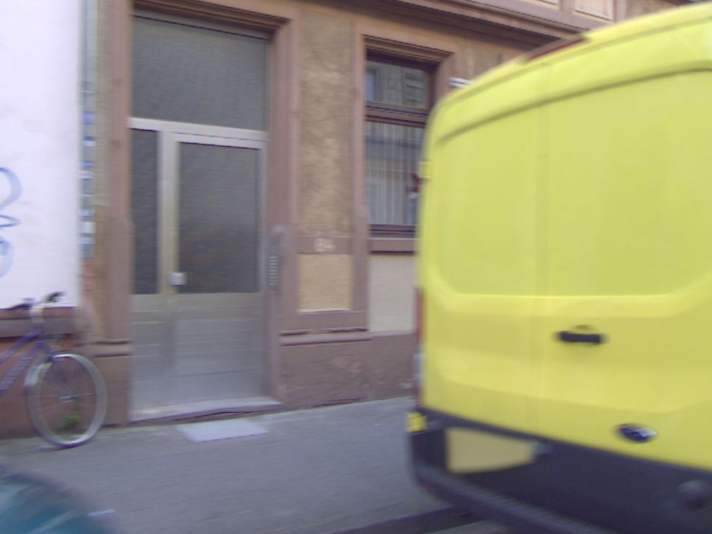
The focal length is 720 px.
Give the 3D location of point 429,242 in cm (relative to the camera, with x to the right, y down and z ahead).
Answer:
(38, -12, 381)

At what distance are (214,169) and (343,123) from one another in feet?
6.06

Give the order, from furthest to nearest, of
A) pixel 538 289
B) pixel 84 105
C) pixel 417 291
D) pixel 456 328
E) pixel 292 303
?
pixel 292 303, pixel 84 105, pixel 417 291, pixel 456 328, pixel 538 289

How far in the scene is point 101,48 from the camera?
5.63m

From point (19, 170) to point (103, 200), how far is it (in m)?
0.67

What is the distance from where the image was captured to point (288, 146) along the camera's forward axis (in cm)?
666

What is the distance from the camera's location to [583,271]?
9.75 feet

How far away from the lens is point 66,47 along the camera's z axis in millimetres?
5501

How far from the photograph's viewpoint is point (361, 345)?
7.07m

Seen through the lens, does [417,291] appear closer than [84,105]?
Yes

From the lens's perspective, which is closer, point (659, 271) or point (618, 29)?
point (659, 271)

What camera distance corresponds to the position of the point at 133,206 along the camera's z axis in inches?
239

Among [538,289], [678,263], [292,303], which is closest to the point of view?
[678,263]

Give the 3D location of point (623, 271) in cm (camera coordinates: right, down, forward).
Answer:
(103, 2, 285)

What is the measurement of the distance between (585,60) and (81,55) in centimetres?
408

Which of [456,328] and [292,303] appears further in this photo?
[292,303]

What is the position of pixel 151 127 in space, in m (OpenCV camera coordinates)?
(-1.79, -1.17, 6.13)

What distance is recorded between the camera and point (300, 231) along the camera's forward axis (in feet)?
22.1

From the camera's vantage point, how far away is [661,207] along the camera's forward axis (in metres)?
2.75

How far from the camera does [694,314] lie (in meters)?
2.60

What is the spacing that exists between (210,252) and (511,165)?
404 cm

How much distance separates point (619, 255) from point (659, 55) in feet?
2.43

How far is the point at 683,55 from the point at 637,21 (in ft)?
0.83
